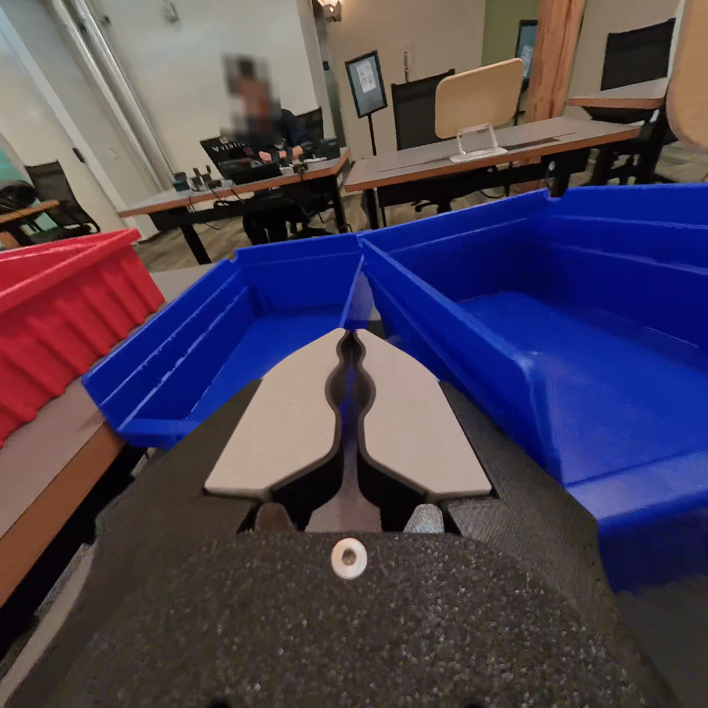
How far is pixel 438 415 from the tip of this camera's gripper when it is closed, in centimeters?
7.1

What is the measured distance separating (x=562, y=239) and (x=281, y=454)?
34.9 centimetres

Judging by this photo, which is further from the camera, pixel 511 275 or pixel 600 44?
pixel 600 44

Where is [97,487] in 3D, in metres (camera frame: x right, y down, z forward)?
(-0.230, 0.120, 0.267)

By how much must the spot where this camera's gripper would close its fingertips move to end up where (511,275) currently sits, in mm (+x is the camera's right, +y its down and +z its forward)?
(186, -83, 205)

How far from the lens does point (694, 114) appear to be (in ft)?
0.809

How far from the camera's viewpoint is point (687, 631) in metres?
0.148

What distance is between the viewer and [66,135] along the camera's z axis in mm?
3504

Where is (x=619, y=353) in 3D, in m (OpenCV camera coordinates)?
(0.206, 0.000, 0.230)

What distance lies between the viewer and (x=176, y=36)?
331.8cm

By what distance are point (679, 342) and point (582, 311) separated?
78 millimetres

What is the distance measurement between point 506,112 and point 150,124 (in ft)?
14.894

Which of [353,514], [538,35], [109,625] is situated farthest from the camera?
[538,35]

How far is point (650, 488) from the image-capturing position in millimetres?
82

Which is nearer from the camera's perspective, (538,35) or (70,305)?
(70,305)

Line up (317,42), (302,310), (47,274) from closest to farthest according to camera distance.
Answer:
1. (47,274)
2. (302,310)
3. (317,42)

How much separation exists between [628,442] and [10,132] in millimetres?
5989

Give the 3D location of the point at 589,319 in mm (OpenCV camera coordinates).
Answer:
(218, -32, 275)

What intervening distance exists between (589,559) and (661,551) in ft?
0.252

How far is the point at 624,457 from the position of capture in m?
0.165

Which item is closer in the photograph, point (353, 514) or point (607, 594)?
point (607, 594)

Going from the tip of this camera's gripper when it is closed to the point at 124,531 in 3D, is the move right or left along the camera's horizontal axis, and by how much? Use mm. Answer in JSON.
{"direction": "left", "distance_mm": 42}

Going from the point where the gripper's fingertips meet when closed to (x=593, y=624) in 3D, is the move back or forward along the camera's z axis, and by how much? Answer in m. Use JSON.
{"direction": "back", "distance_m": 0.098}

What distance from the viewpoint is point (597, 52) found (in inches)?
151.85

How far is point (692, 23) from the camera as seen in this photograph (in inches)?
9.02

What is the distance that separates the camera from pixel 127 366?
27.8cm

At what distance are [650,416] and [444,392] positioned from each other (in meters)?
0.180
